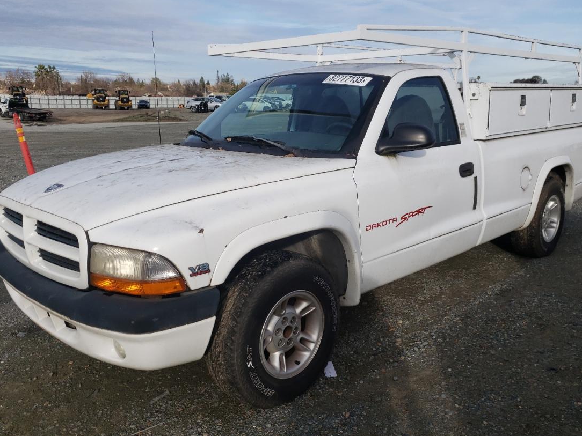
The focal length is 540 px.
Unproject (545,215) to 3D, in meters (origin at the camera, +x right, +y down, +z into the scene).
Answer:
(2.52, -0.02, 5.24)

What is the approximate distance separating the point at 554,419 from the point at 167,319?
2070 millimetres

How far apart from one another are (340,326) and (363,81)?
5.72 feet

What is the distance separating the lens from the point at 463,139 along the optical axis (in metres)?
4.12

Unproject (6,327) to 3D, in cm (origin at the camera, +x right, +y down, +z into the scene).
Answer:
(-207, 80, 396)

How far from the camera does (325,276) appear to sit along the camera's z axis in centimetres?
299

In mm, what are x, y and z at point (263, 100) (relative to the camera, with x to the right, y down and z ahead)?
(-209, -897, 4100)

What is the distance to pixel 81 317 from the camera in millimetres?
2495

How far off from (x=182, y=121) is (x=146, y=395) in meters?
34.3

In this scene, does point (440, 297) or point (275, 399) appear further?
point (440, 297)

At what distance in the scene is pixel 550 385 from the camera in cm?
309

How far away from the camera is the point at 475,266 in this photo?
521 centimetres

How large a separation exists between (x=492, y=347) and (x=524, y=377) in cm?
39

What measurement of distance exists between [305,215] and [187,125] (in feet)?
93.5

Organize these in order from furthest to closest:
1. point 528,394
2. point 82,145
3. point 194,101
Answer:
point 194,101 → point 82,145 → point 528,394

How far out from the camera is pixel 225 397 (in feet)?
10.1

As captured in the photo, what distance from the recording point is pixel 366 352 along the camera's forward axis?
3538 millimetres

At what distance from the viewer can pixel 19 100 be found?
1749 inches

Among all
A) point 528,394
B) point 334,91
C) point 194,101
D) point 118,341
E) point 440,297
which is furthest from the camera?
point 194,101

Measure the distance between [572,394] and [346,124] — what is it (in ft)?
6.91

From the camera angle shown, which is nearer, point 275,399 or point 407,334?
point 275,399

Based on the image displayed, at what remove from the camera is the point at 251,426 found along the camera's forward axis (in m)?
2.82
